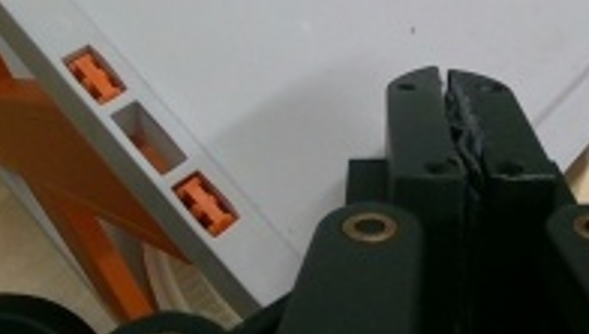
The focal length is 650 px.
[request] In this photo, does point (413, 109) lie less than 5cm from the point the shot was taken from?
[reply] nope
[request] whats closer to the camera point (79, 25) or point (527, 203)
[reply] point (527, 203)
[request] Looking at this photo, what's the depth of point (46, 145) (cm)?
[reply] 16.3cm
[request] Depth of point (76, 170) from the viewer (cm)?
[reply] 15.6cm
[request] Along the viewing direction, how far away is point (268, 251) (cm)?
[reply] 8.8cm
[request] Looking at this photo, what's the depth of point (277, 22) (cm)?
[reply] 11.9cm
